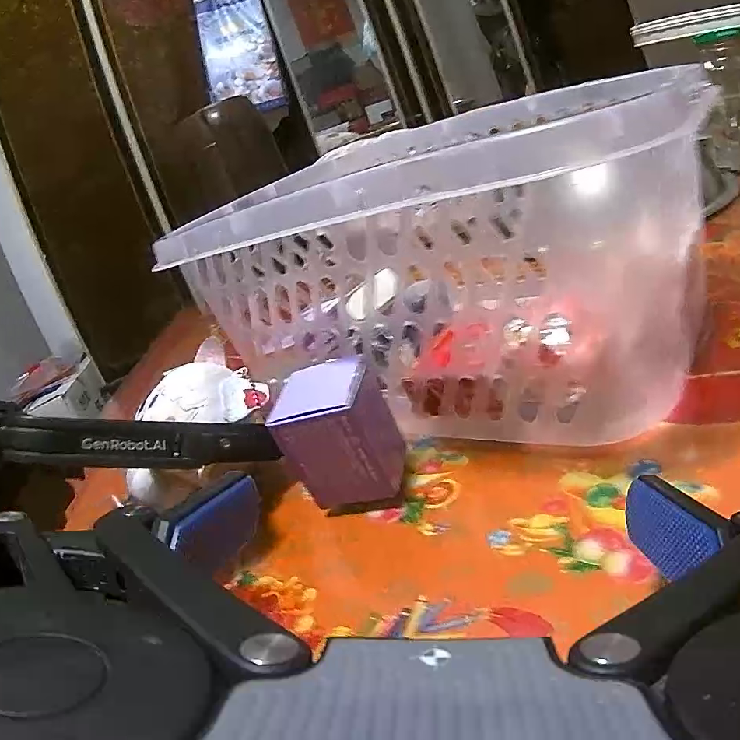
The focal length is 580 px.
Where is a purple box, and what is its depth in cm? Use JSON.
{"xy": [341, 436], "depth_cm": 22.5}
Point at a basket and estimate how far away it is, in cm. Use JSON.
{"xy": [451, 256], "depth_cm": 20.5}
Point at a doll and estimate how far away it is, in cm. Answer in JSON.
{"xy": [194, 392], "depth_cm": 27.0}
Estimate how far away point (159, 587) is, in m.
0.065
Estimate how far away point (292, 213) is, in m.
0.214
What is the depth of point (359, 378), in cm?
23.5
